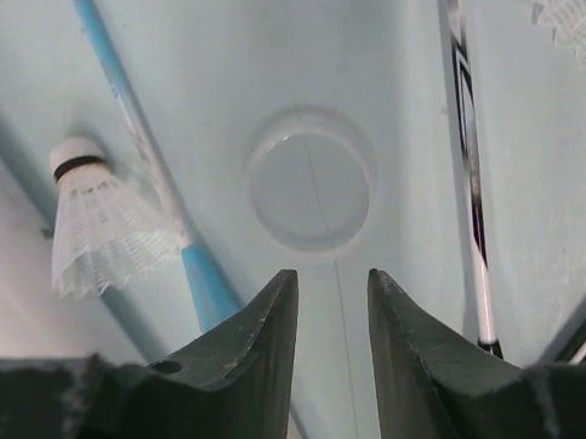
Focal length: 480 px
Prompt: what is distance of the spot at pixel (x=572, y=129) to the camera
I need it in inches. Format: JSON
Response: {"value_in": 7.5}

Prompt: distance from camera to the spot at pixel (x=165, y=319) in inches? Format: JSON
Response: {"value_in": 10.9}

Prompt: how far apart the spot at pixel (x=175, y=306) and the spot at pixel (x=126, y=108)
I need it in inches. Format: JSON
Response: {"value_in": 4.3}

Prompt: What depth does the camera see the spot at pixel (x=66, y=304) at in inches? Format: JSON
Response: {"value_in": 9.7}

